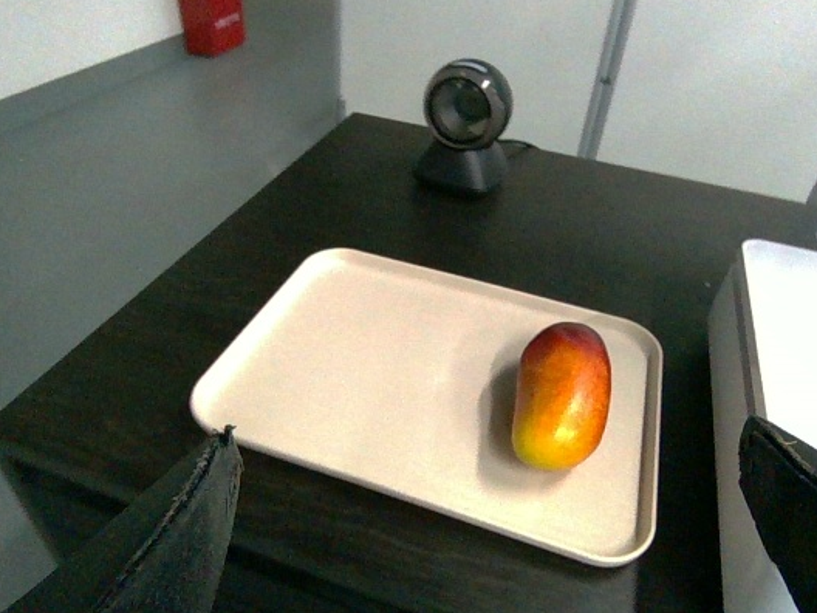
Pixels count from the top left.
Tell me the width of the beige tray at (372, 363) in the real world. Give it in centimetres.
The width across the beige tray at (372, 363) works out to 30.1 centimetres.
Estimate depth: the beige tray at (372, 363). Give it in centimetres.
The camera sees the beige tray at (372, 363) at a depth of 45.9 centimetres.
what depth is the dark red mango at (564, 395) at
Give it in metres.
The range from the camera to the dark red mango at (564, 395) is 0.377 metres.
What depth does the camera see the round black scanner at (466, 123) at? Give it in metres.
The round black scanner at (466, 123) appears at a camera distance of 0.636 metres.
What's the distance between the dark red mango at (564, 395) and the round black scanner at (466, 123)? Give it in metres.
The real-world distance between the dark red mango at (564, 395) and the round black scanner at (466, 123) is approximately 0.355 metres.
